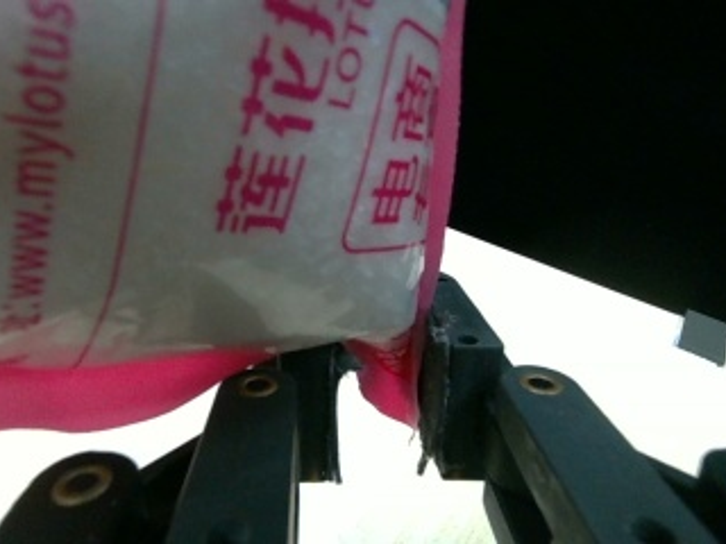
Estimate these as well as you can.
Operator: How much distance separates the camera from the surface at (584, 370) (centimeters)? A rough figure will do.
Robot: 22 centimeters
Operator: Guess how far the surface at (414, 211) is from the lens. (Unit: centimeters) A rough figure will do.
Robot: 7 centimeters
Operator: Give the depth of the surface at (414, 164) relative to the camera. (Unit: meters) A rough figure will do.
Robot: 0.07 meters
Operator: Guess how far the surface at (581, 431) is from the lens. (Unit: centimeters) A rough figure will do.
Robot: 6 centimeters
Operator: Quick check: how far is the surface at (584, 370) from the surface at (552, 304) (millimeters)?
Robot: 50 millimeters
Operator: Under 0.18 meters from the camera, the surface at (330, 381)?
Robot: Yes
